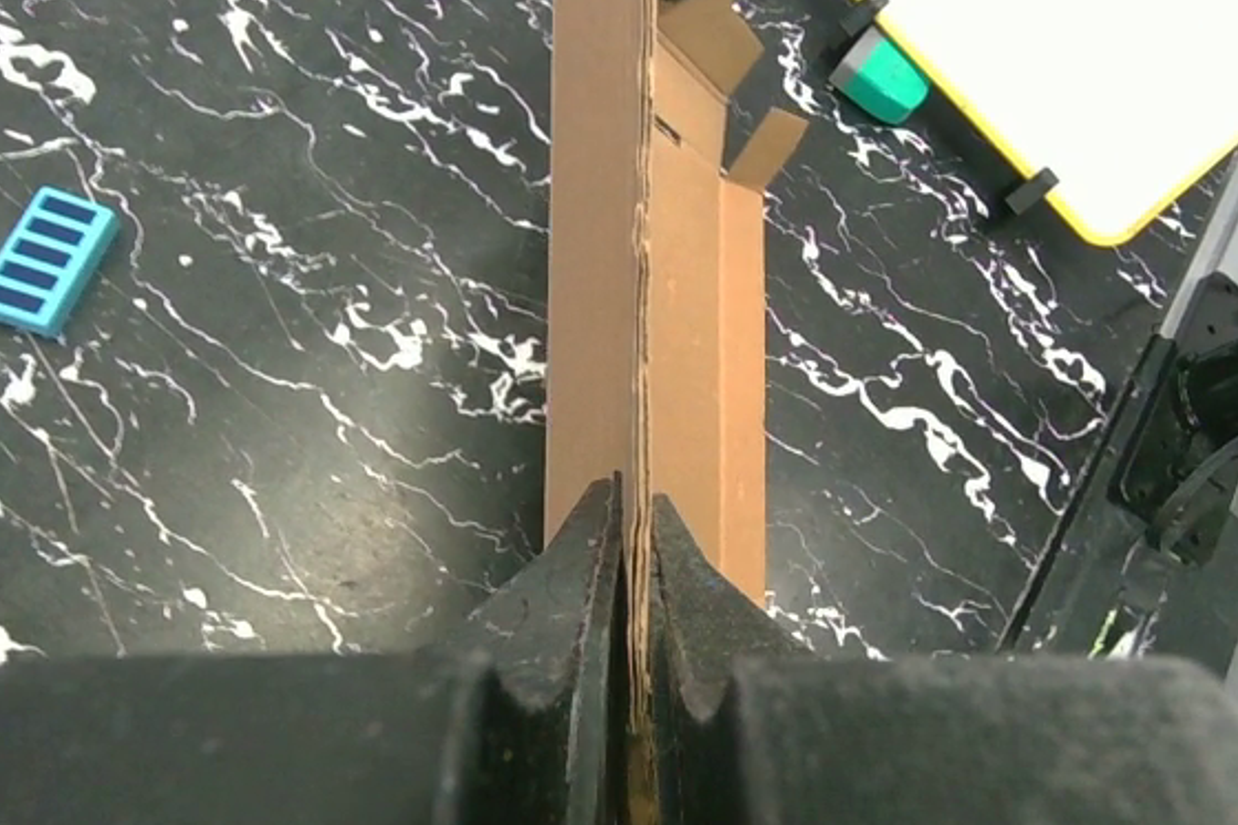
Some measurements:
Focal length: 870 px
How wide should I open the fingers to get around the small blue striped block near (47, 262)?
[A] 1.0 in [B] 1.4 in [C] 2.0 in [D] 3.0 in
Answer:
B
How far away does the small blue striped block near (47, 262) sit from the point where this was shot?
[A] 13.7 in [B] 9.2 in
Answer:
A
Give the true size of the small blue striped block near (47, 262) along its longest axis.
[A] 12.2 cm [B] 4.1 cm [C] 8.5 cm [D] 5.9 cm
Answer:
D
